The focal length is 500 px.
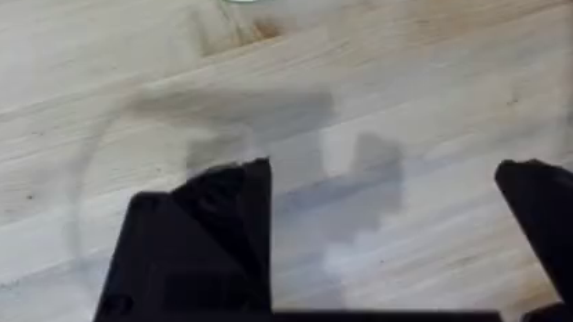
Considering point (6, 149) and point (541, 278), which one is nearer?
point (6, 149)

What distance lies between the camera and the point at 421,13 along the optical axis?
466mm

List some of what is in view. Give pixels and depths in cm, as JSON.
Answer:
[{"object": "table", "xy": [0, 89], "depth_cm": 42.0}]

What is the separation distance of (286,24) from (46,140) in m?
0.234

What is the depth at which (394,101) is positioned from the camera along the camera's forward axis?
46.7cm

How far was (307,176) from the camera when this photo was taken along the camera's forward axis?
18.12 inches

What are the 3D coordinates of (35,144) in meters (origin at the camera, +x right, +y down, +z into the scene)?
(-0.217, -0.014, 0.427)

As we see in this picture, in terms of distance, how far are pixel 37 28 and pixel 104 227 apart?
181 millimetres

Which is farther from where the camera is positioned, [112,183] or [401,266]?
[401,266]

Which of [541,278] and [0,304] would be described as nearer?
[0,304]

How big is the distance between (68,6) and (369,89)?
276mm

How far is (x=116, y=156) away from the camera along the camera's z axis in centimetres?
43.7

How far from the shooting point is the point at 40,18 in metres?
0.421

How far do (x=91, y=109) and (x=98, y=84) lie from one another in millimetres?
22

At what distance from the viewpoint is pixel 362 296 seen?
18.65 inches

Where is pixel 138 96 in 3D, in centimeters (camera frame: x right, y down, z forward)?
(-13.0, -5.7, 43.6)

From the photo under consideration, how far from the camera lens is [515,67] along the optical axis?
48.1 centimetres

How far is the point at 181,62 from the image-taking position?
43.9 centimetres
